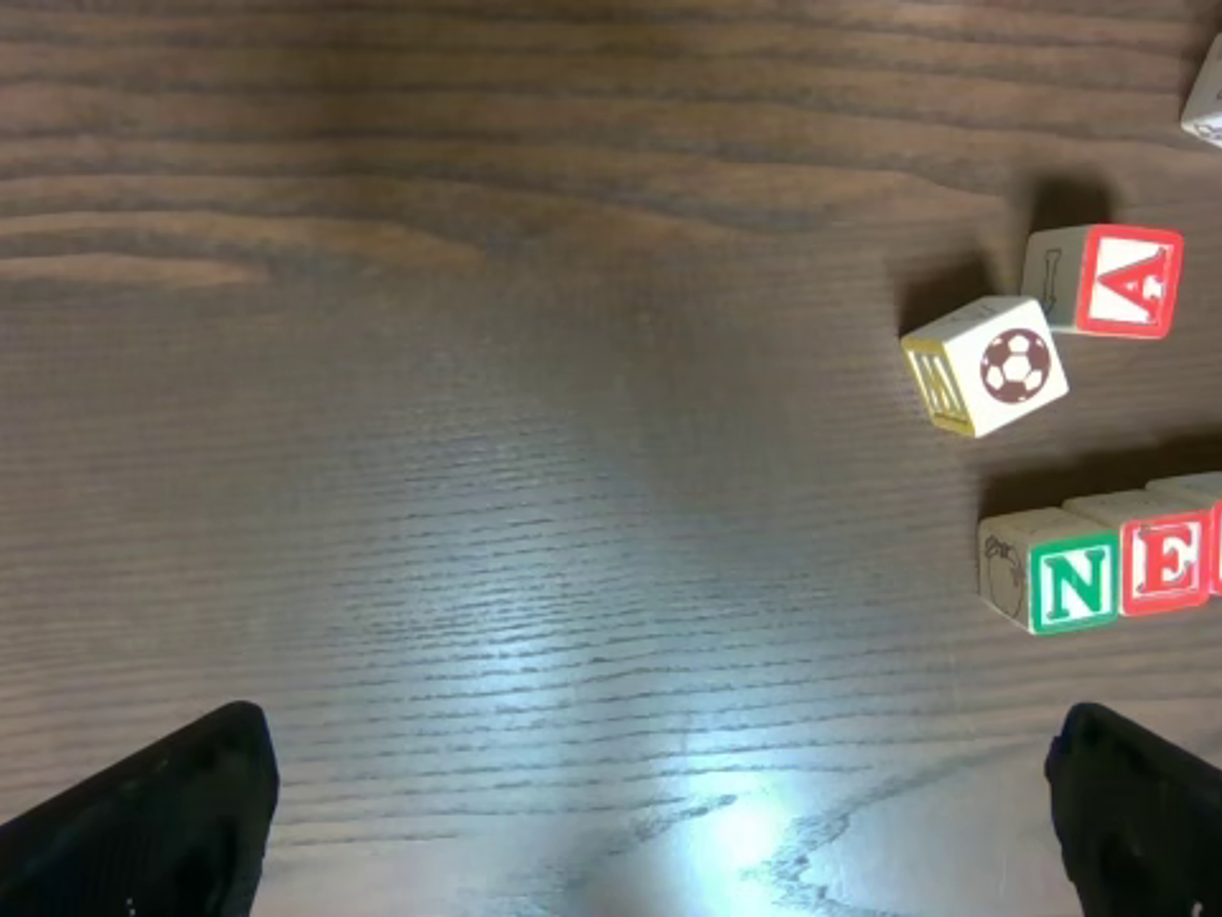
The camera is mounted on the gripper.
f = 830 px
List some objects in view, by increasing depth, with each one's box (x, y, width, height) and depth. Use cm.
wooden alphabet block: [901, 295, 168, 143]; 23.0 cm
wooden alphabet block: [1021, 224, 163, 115]; 23.0 cm
wooden alphabet block: [978, 509, 142, 125]; 24.6 cm
wooden alphabet block: [1064, 492, 145, 124]; 24.8 cm

